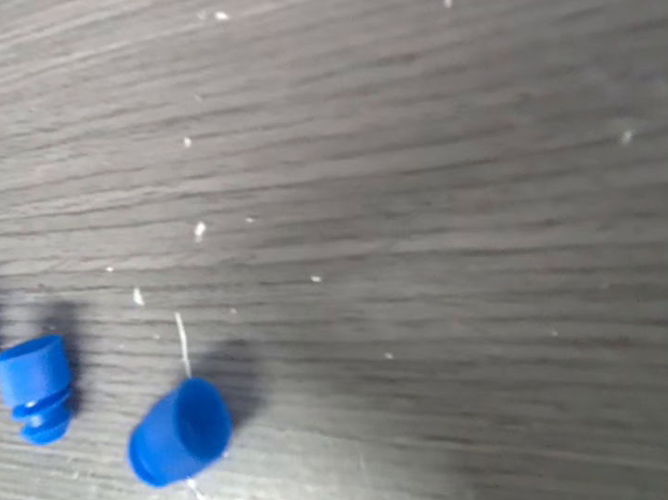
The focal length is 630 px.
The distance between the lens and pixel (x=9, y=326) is 15.2 centimetres.
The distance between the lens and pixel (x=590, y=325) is 11.0 centimetres.
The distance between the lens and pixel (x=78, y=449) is 14.9 centimetres.
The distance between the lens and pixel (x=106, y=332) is 14.2 centimetres.
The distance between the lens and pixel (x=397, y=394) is 12.1 centimetres.
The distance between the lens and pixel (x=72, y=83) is 13.7 centimetres.
